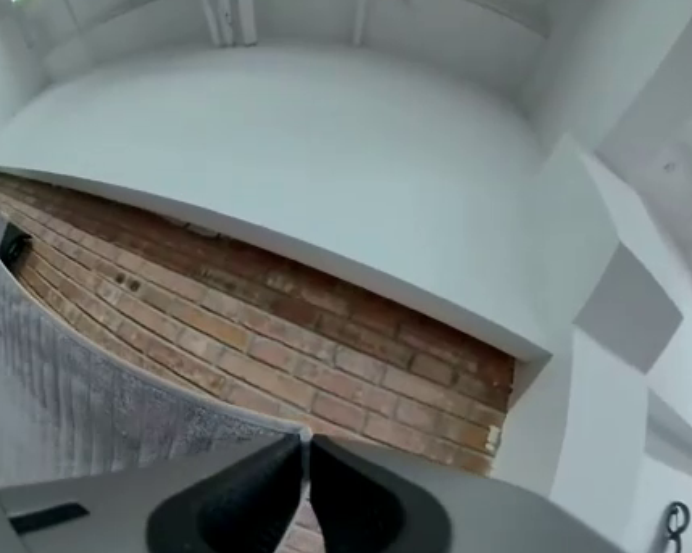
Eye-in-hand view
> So how far away from us is the spot at pixel <210, 223> in this picture? I need it in m.
About 0.580 metres.
> For this image, determine the depth of the spot at pixel <484, 457>. I need it in m.
About 0.469 metres.
> Let me check the distance from the spot at pixel <210, 223> to the spot at pixel <133, 194>. I need it in m.
About 0.307 metres.
> distance from the spot at pixel <421, 324> to the spot at pixel <307, 328>? I need it in m.
About 0.293 metres.
